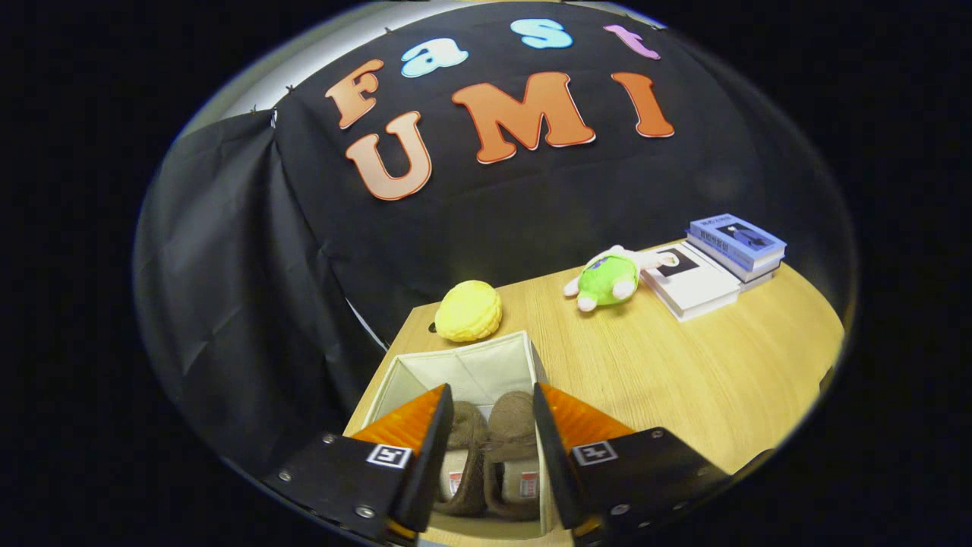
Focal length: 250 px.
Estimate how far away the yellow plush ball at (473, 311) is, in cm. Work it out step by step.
Physical span ≈ 14.6 cm
Edge pixels: (437, 311), (502, 311)
Span in the image = 502 - 437 = 65 px
Depth = focal length * physical span / span in the image = 250 * 14.6 / 65 = 56.2 cm
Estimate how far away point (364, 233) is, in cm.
82.4
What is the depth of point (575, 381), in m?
0.364
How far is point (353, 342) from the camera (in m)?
0.919
